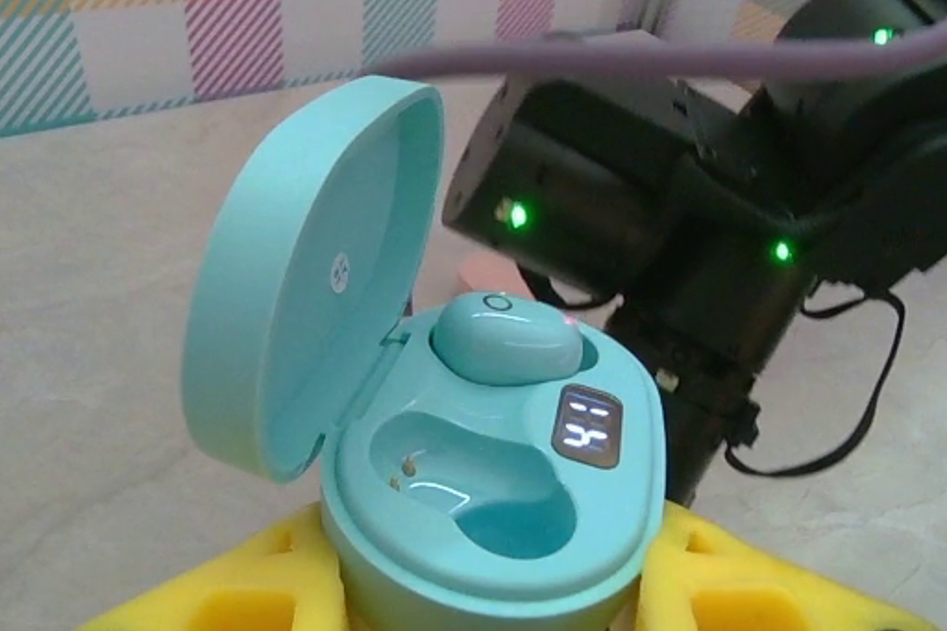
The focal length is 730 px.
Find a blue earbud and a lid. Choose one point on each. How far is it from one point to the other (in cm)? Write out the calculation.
Blue earbud: at (494, 339), depth ≈ 9.7 cm
Lid: at (339, 250), depth ≈ 8.9 cm
Difference across the image ≈ 2.2 cm
Depth difference = 9.7 - 8.9 = 0.8 cm
Total distance = √(difference across the image² + depth difference²) = √(2.2² + 0.8²) = 2.3 cm
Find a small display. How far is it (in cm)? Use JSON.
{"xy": [585, 437], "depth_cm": 8.9}
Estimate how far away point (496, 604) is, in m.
0.07
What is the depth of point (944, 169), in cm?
17.8
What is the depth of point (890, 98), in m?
0.18
